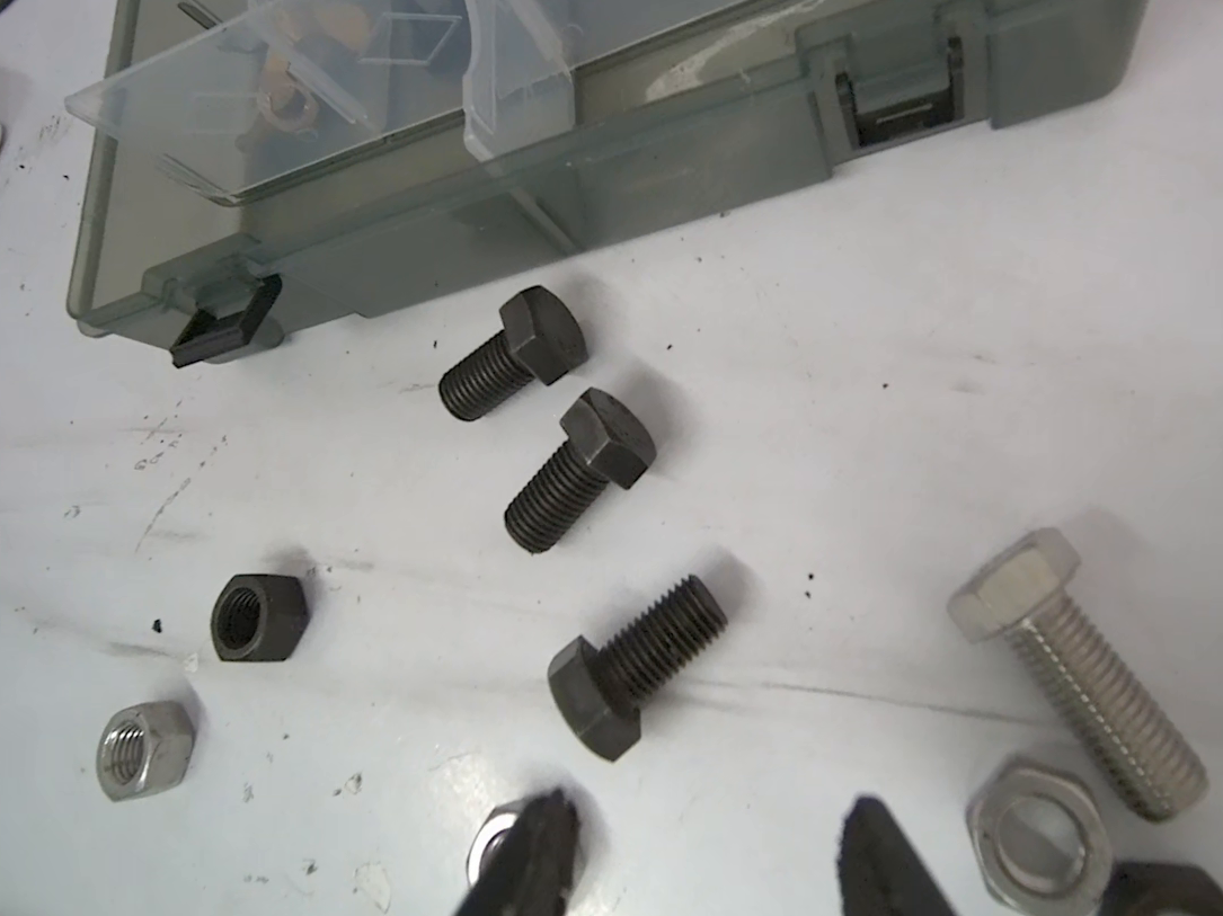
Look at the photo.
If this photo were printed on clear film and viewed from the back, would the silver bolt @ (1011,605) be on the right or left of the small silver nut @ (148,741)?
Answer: left
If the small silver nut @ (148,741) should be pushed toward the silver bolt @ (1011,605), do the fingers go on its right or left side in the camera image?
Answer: left
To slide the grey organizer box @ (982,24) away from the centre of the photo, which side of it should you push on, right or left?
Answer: left
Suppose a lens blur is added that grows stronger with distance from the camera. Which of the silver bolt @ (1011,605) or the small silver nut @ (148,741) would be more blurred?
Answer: the small silver nut
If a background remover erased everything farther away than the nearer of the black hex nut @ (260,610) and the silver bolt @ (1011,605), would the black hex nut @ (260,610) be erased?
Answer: yes
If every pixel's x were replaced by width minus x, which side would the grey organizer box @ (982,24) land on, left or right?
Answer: left
